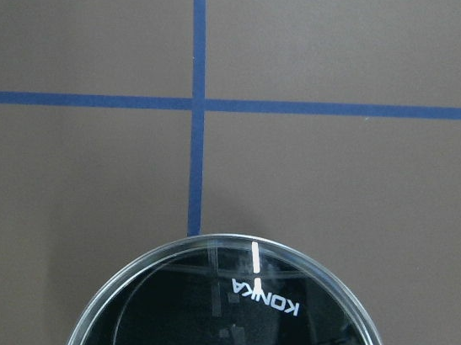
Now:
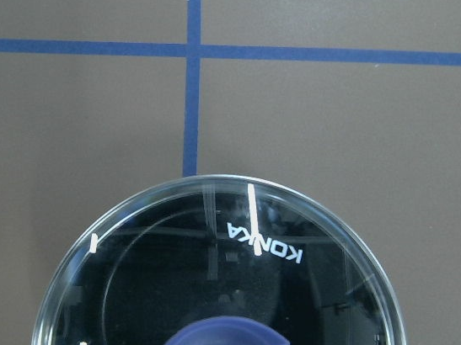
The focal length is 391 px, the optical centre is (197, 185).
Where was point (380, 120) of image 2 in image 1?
[370, 169]
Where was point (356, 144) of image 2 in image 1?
[349, 191]
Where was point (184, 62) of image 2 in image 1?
[189, 115]
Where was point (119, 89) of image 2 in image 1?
[129, 139]
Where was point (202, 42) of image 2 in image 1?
[206, 96]
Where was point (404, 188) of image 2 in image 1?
[393, 233]
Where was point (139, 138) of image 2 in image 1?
[148, 185]
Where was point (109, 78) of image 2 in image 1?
[120, 129]
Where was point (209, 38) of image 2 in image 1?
[213, 93]
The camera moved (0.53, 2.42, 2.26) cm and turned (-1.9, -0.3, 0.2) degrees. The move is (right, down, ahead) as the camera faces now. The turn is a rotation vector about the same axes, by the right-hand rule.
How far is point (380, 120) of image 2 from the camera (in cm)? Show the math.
Match in image 1: (370, 169)
Lens distortion: small
With the camera's turn undone = (370, 169) rotated by (1.9, 0.3, -0.2) degrees = (373, 155)
Shift in y = 155 − 120 = 35 px
Pixels from centre = 155 − 185 = -30 px
Depth = (focal length × move down − pixels from centre × move ahead) ÷ shift = (391 × 2.42 − (-30) × 2.26) ÷ 35 = (946.22 − (-67.8)) ÷ 35 = 1014.02 ÷ 35 = 29.0 cm
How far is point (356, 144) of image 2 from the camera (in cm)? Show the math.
Match in image 1: (349, 191)
Lens distortion: small
With the camera's turn undone = (349, 191) rotated by (1.9, 0.3, -0.2) degrees = (351, 177)
Shift in y = 177 − 144 = 33 px
Pixels from centre = 177 − 185 = -8 px
Depth = (focal length × move down − pixels from centre × move ahead) ÷ shift = (391 × 2.42 − (-8) × 2.26) ÷ 33 = (946.22 − (-18.08)) ÷ 33 = 964.3 ÷ 33 = 29.2 cm
